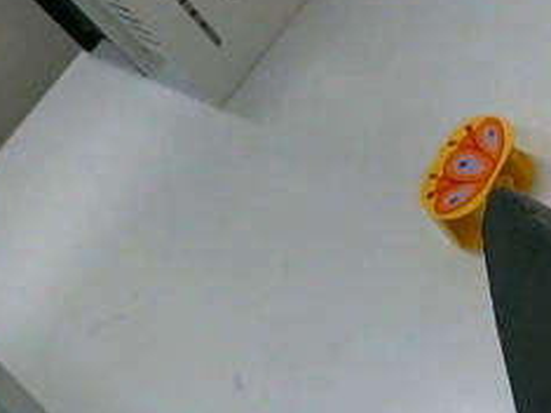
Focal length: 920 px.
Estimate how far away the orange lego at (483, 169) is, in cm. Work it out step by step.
Physical size ≈ 5.9 cm
Endpoints: (439, 225), (512, 133)
Size in the image = sqrt((512 - 439)^2 + (225 - 133)^2) = 117 px
Distance = focal length * physical size / size in the image = 920 * 5.9 / 117 = 46.4 cm
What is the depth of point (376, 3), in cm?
63.7
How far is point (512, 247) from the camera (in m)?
0.133
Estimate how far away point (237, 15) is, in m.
0.651
